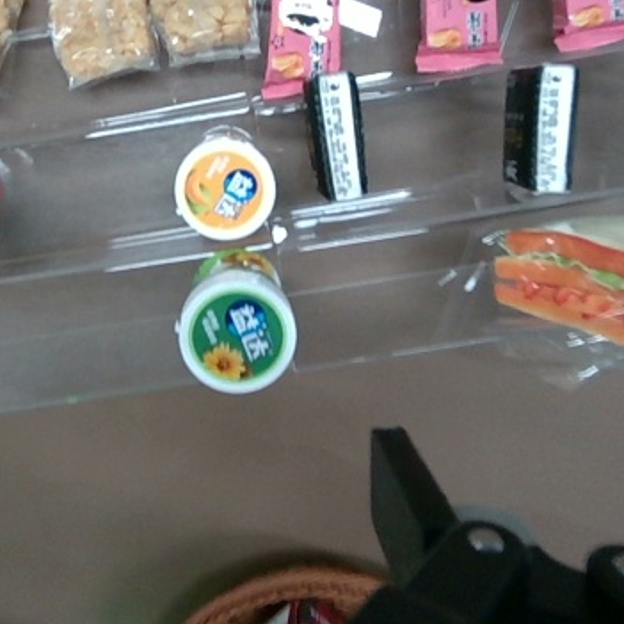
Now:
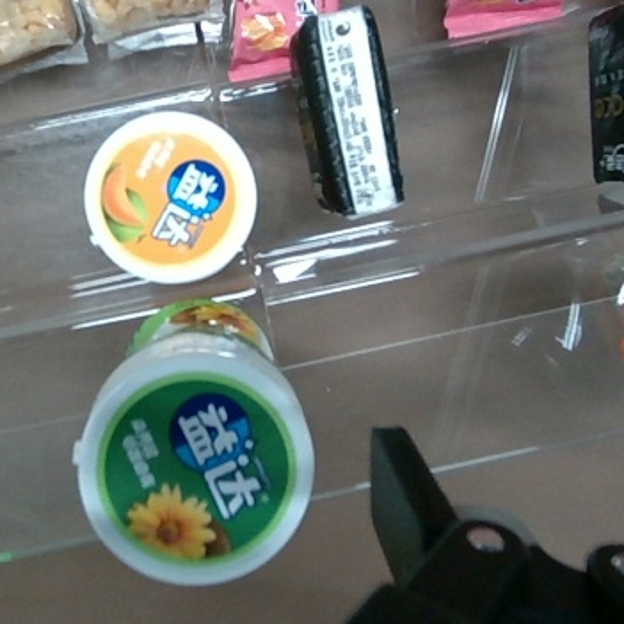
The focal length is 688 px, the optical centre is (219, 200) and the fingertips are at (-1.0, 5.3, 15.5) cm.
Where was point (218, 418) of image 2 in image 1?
[249, 311]
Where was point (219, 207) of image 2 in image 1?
[253, 197]
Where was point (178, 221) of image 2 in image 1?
[229, 204]
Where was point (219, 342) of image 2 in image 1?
[250, 274]
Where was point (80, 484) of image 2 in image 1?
[180, 342]
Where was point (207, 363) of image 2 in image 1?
[244, 285]
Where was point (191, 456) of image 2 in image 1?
[235, 329]
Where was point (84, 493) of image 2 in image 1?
[181, 346]
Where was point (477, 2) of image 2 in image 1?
[438, 49]
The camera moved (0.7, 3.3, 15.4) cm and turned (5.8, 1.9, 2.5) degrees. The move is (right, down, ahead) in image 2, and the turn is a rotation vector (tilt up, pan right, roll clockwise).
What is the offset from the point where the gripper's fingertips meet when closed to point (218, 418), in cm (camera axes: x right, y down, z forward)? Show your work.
Match in image 1: (249, 311)
Lens distortion: small
With the camera's turn undone = (249, 311) rotated by (-5.8, -1.9, -2.5) degrees = (233, 383)
Shift in y = 383 - 418 = -35 px
Pixels from centre = 383 - 200 = 183 px
Depth = (focal length * move down - pixels from centre * move ahead) / shift = (688 * 3.3 - 183 * 15.4) / (-35) = (2270.4 - 2818.2) / (-35) = -547.8 / (-35) = 15.7 cm
Right of the camera = (x - centre x) * depth / focal length = (218 - 219) * 15.7 / 688 = 0.0 cm
Down from the camera = (y - centre y) * depth / focal length = (418 - 200) * 15.7 / 688 = 5.0 cm
Offset = (right, down, depth) - fingertips = (0.0, 5.0, 15.7) - (-1.0, 5.3, 15.5) = (1.0, -0.3, 0.2) cm
Between the fingers? yes
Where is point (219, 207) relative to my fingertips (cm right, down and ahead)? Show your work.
Match in image 1: (253, 197)
Lens distortion: small
With the camera's turn undone = (253, 197) rotated by (-5.8, -1.9, -2.5) degrees = (232, 266)
Shift in y = 266 - 207 = 59 px
Pixels from centre = 266 - 200 = 66 px
Depth = (focal length * move down - pixels from centre * move ahead) / shift = (688 * 3.3 - 66 * 15.4) / 59 = (2270.4 - 1016.4) / 59 = 1254 / 59 = 21.3 cm
Right of the camera = (x - centre x) * depth / focal length = (219 - 219) * 21.3 / 688 = 0.0 cm
Down from the camera = (y - centre y) * depth / focal length = (207 - 200) * 21.3 / 688 = 0.2 cm
Offset = (right, down, depth) - fingertips = (0.0, 0.2, 21.3) - (-1.0, 5.3, 15.5) = (1.0, -5.1, 5.8) cm
Between the fingers? no
